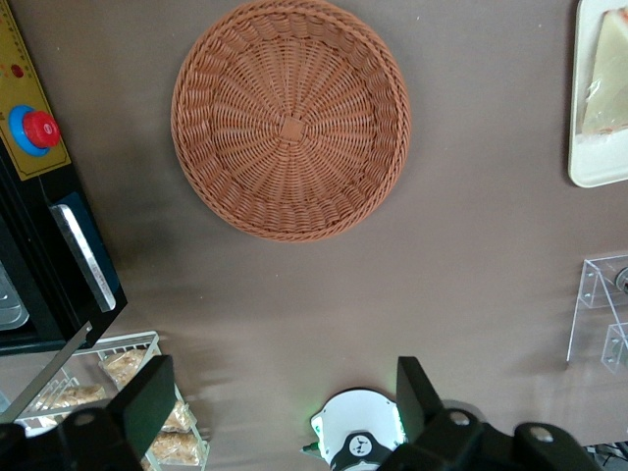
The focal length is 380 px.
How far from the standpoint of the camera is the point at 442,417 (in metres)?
0.11

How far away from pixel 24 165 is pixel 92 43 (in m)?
0.17

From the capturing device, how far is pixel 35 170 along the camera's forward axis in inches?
17.48

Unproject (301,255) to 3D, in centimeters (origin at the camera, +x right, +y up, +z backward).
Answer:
(-2.4, -2.4, -60.4)

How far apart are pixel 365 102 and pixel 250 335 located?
43.1 centimetres

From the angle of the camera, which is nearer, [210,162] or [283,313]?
[210,162]

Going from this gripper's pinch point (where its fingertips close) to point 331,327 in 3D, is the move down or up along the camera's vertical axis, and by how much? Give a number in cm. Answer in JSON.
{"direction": "down", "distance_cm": 9.9}

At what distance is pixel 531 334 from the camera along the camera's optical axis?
2.223ft

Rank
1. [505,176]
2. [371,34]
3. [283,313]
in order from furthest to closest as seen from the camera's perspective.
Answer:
[283,313]
[505,176]
[371,34]

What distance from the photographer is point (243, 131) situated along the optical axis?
50.5cm

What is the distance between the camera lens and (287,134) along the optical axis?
505mm

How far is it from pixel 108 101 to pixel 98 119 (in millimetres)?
29

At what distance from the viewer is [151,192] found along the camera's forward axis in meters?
0.56

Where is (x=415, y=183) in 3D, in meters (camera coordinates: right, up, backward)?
(0.144, 0.083, -0.553)

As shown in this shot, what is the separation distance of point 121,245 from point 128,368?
0.22m

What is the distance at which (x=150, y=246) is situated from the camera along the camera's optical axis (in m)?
0.59

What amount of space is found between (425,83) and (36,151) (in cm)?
48.1

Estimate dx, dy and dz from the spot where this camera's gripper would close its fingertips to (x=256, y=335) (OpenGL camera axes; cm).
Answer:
(-9.4, -11.5, -51.1)

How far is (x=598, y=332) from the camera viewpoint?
67.7 cm

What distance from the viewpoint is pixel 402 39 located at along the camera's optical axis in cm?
46.9

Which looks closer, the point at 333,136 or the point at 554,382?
the point at 333,136

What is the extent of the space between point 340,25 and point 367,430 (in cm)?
61.7

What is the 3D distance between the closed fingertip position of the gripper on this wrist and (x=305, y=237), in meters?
0.37

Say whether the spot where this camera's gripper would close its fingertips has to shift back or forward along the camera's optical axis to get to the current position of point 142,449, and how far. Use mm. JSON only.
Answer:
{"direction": "back", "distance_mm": 41}

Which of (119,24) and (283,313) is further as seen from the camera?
(283,313)

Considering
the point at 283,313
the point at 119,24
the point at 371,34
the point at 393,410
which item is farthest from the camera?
the point at 393,410

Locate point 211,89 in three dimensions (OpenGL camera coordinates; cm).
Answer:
(-13.4, 19.2, -48.2)
